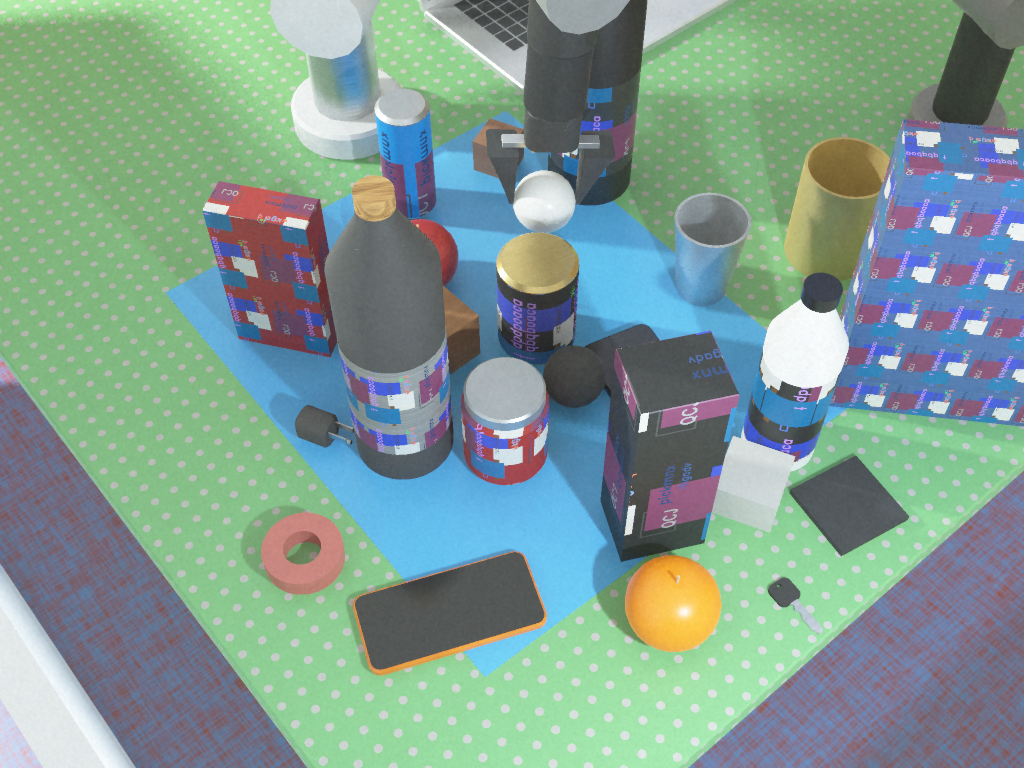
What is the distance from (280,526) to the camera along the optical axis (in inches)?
41.55

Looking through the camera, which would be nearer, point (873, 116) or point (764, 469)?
point (764, 469)

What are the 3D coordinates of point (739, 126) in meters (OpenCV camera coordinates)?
(0.251, -0.284, 1.379)

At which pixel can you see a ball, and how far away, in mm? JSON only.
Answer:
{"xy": [544, 201], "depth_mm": 1160}

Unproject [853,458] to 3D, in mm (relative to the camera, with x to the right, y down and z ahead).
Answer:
(303, 66, 1109)

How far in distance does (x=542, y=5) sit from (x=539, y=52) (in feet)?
0.21

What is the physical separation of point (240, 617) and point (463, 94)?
26.35 inches

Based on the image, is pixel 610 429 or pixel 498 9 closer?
pixel 610 429

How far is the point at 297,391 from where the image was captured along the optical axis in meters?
1.16

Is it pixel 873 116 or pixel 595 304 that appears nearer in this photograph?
pixel 595 304

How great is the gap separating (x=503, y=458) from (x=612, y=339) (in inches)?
7.70

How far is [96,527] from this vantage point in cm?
188.3

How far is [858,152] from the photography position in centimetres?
120.7

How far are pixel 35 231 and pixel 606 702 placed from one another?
76.2 cm

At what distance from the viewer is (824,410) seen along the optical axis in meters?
1.05

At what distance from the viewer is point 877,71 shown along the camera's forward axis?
1.43 m

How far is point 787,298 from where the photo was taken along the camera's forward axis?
4.034 ft

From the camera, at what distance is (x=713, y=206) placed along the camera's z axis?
3.910 feet
